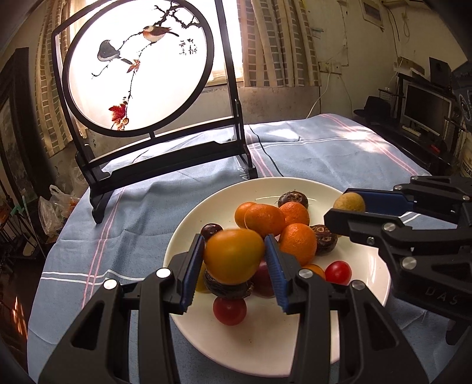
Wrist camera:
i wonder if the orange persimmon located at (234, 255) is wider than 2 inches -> No.
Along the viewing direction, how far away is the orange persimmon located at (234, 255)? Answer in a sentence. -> Measured from the camera, the orange persimmon located at (234, 255) is 97 millimetres away.
